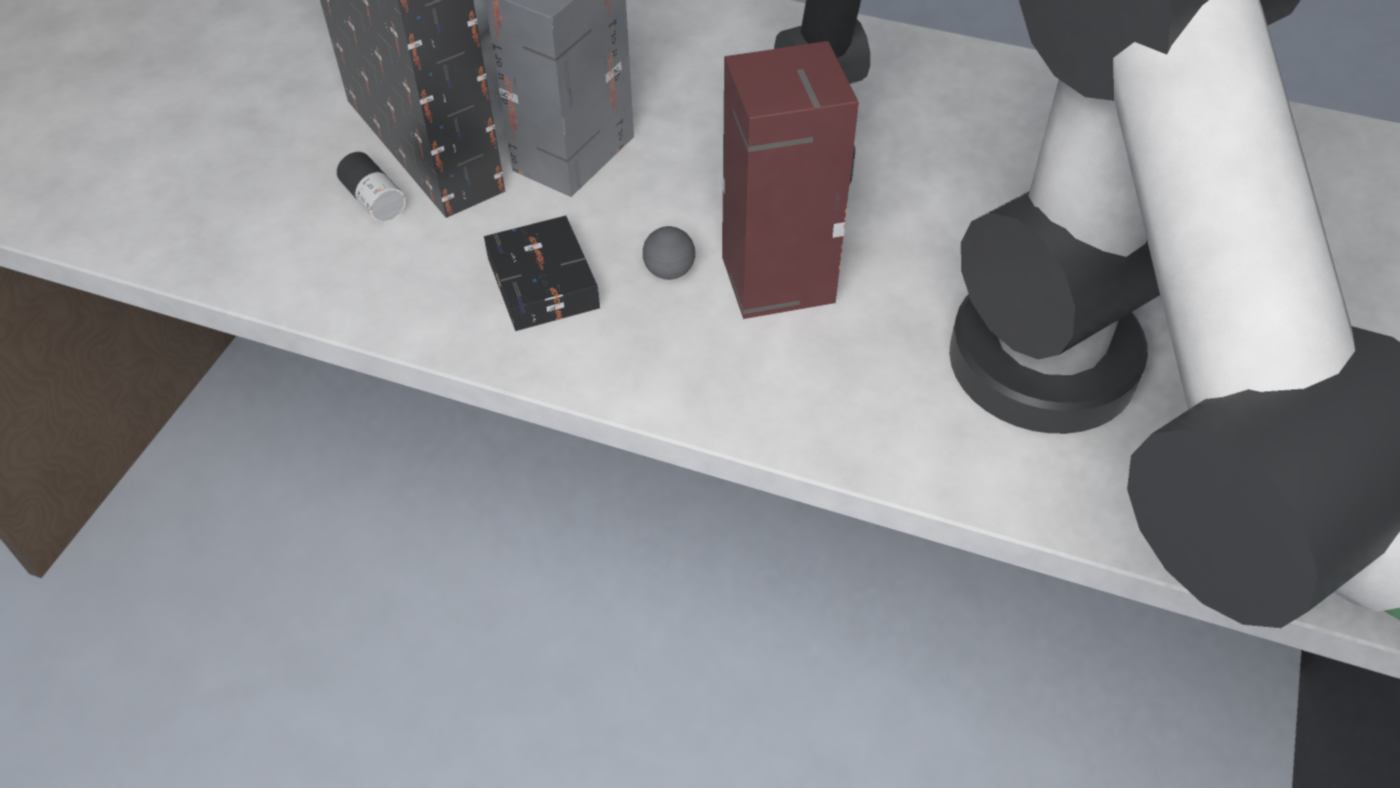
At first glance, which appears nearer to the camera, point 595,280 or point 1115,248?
point 1115,248

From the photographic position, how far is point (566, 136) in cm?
102.3

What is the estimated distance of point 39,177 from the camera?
1.093 m

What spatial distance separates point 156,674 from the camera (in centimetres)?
154.8

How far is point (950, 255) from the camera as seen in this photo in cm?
102.5

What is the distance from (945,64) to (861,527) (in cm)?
69.8

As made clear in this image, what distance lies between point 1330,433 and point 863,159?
59.9cm

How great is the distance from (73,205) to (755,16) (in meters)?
0.654

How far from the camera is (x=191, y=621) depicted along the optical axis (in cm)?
159.5

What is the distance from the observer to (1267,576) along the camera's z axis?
580 millimetres

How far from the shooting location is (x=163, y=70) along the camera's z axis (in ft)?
3.903

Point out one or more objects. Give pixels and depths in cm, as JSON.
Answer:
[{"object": "battery", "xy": [371, 186], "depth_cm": 103.5}]

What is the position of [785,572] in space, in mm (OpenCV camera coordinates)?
(113, 235, 1636)

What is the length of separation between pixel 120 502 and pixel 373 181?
0.915 meters

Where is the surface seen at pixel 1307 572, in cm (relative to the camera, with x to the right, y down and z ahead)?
(27.2, 8.0, 55.6)

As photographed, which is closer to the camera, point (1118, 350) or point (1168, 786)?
point (1118, 350)

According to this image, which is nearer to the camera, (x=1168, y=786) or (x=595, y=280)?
(x=595, y=280)

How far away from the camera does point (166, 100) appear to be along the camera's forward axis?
1.160 m
